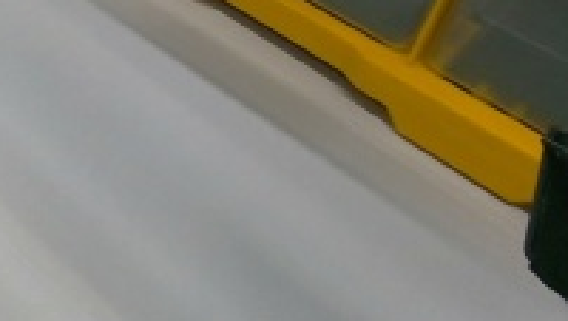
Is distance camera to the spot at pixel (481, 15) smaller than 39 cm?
yes
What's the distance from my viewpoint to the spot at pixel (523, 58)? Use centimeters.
23.8 cm
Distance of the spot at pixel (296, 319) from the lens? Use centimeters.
18.8 cm
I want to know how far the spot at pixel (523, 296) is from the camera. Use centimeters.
22.3 cm
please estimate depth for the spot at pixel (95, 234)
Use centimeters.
18.7 cm
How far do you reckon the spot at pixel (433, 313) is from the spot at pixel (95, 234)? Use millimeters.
107 mm
